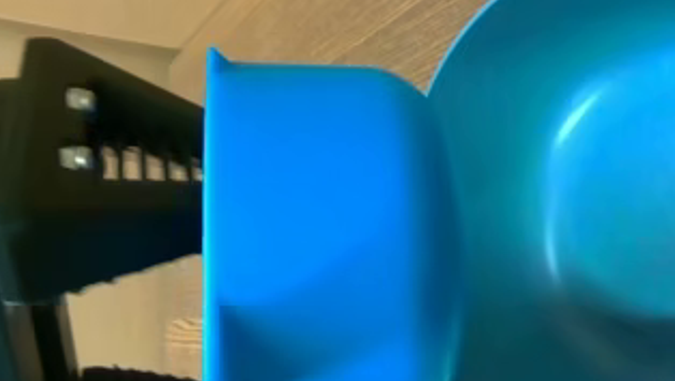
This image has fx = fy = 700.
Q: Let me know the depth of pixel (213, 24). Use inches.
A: 31.8 in
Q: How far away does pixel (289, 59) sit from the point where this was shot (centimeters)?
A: 63.5 cm
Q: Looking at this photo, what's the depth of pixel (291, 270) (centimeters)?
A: 10.7 cm
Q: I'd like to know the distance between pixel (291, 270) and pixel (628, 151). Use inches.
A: 8.7 in
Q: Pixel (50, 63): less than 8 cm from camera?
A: No
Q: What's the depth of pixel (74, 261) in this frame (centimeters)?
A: 11.7 cm
